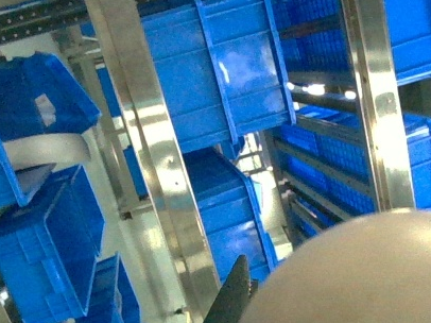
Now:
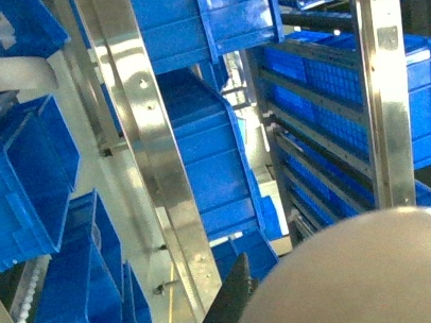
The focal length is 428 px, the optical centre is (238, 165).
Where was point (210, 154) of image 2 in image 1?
[230, 224]
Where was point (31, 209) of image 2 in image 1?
[64, 274]
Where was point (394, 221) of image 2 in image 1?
on the gripper
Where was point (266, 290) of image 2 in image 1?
on the gripper
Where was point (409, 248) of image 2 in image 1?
on the gripper
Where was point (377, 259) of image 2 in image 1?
on the gripper
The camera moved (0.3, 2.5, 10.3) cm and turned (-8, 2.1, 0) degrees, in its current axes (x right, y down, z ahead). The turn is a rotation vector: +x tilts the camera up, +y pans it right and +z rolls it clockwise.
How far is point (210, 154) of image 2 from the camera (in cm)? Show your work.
Same point in image 1: (230, 224)
Lens distortion: small
Without the rotation = (230, 224) rotated by (8, -2.1, 0) degrees = (214, 164)
Disparity in y = 164 - 154 = 10 px
Pixels from centre = 164 - 165 = -1 px
Depth = (focal length × move down - pixels from centre × move ahead) / disparity = (428 × 2.5 - (-1) × 10.3) / 10 = (1070 - (-10.3)) / 10 = 1080.3 / 10 = 108.0 cm
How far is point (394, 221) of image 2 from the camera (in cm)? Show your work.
Same point in image 1: it moves with the camera, so can't triangulate
Depth by eye ≈ 7.8 cm
